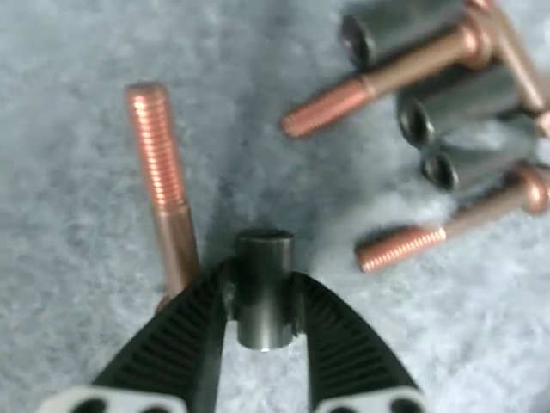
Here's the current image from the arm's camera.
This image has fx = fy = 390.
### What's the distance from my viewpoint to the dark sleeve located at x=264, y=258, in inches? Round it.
From the viewpoint of this photo, the dark sleeve located at x=264, y=258 is 4 in away.

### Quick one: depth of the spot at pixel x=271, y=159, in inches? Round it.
The spot at pixel x=271, y=159 appears at a camera distance of 5 in.

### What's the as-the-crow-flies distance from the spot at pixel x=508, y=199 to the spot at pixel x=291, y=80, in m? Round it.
The real-world distance between the spot at pixel x=508, y=199 and the spot at pixel x=291, y=80 is approximately 0.08 m.

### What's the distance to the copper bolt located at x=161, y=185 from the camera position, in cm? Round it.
The copper bolt located at x=161, y=185 has a depth from the camera of 11 cm.

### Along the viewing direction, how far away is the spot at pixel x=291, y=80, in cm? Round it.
Along the camera's viewing axis, the spot at pixel x=291, y=80 is 13 cm out.

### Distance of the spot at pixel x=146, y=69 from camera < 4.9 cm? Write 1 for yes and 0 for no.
0

